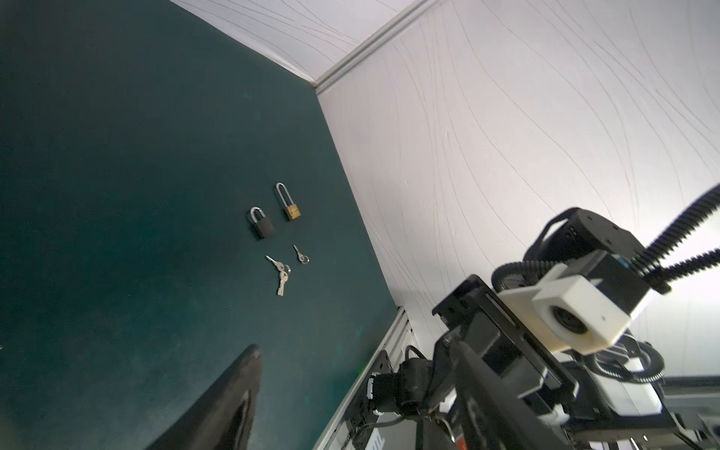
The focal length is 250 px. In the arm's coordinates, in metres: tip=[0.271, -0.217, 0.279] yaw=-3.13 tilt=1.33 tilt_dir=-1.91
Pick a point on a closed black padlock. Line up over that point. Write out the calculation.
Closed black padlock: pixel (261, 224)
Where the gripper would land: (88, 406)
Offset right in the image ≈ 0.103 m
Offset up in the image ≈ 0.239 m
Image right, in the arm's axes = (cos(yaw), sin(yaw)) = (cos(-3.13), sin(-3.13)) = (-1.000, -0.012)
Image up, in the arm's axes = (-sin(yaw), cos(yaw)) = (0.012, -1.000)
Move = offset right · image right + offset up · image up = 0.103 · (-1.000, -0.012) + 0.239 · (0.012, -1.000) = (-0.100, -0.240) m
Target = tip + move = (0.271, -0.217) + (-0.100, -0.240) = (0.171, -0.457) m
Distance to move = √((-0.100)² + (-0.240)²) = 0.260 m
Lined up already (within 0.02 m)? 0.260 ≥ 0.02, so no
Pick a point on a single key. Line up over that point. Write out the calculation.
Single key: pixel (300, 256)
Where the gripper would land: (88, 406)
Offset right in the image ≈ 0.205 m
Offset up in the image ≈ 0.234 m
Image right, in the arm's axes = (cos(yaw), sin(yaw)) = (cos(-3.13), sin(-3.13)) = (-1.000, -0.012)
Image up, in the arm's axes = (-sin(yaw), cos(yaw)) = (0.012, -1.000)
Move = offset right · image right + offset up · image up = 0.205 · (-1.000, -0.012) + 0.234 · (0.012, -1.000) = (-0.202, -0.236) m
Target = tip + move = (0.271, -0.217) + (-0.202, -0.236) = (0.069, -0.453) m
Distance to move = √((-0.202)² + (-0.236)²) = 0.311 m
Lined up already (within 0.02 m)? 0.311 ≥ 0.02, so no
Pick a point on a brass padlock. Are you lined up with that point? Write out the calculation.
Brass padlock: pixel (290, 206)
Where the gripper would land: (88, 406)
Offset right in the image ≈ 0.150 m
Offset up in the image ≈ 0.307 m
Image right, in the arm's axes = (cos(yaw), sin(yaw)) = (cos(-3.13), sin(-3.13)) = (-1.000, -0.012)
Image up, in the arm's axes = (-sin(yaw), cos(yaw)) = (0.012, -1.000)
Move = offset right · image right + offset up · image up = 0.150 · (-1.000, -0.012) + 0.307 · (0.012, -1.000) = (-0.146, -0.309) m
Target = tip + move = (0.271, -0.217) + (-0.146, -0.309) = (0.125, -0.526) m
Distance to move = √((-0.146)² + (-0.309)²) = 0.342 m
Lined up (within 0.02 m)? 0.342 ≥ 0.02, so no
